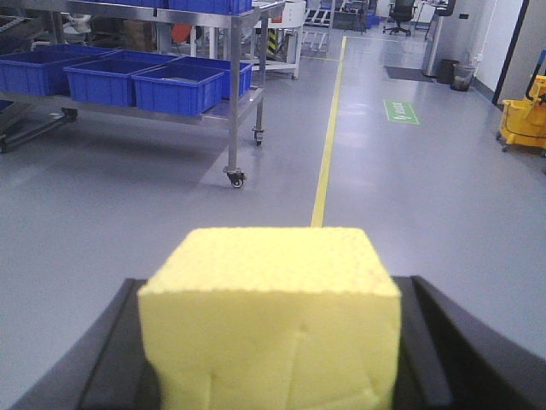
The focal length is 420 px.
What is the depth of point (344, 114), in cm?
355.4
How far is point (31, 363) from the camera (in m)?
1.208
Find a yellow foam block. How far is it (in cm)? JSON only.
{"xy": [272, 315], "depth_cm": 7.7}
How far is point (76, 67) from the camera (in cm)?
214.5
